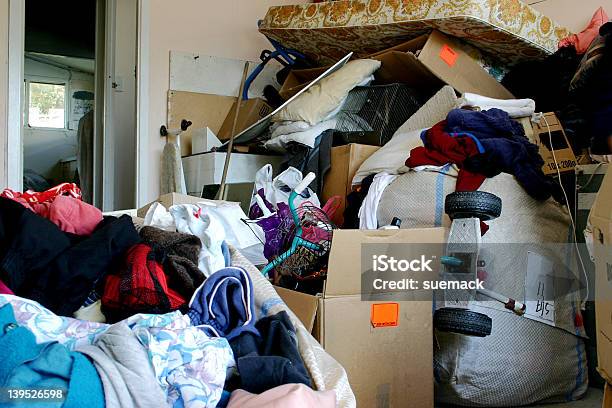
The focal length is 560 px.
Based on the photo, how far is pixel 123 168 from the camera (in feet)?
13.7

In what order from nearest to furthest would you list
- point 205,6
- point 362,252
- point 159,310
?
point 159,310 < point 362,252 < point 205,6

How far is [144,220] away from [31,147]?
15.9ft

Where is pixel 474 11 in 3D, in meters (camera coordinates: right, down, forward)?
(0.75, -0.86, 2.50)

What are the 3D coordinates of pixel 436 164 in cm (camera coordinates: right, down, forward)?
(47, -14, 203)

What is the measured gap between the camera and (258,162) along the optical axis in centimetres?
333

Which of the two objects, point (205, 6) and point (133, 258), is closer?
point (133, 258)

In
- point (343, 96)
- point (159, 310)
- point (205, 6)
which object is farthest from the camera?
point (205, 6)

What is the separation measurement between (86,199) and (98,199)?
313 mm

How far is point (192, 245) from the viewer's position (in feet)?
4.39

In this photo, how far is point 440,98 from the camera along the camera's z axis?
248cm

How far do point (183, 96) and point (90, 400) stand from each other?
3.03m

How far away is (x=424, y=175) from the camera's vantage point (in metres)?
2.03

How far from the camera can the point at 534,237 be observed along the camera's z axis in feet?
6.42

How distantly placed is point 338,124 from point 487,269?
1.40m

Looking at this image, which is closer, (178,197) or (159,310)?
(159,310)

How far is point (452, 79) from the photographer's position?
8.99 feet

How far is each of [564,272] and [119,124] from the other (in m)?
3.23

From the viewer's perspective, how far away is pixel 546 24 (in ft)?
9.14

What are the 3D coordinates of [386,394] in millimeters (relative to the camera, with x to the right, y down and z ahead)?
(234, 553, 1621)

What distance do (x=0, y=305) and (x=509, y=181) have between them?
1.63 m

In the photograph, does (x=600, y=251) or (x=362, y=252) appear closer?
(x=600, y=251)

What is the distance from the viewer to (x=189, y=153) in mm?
3561
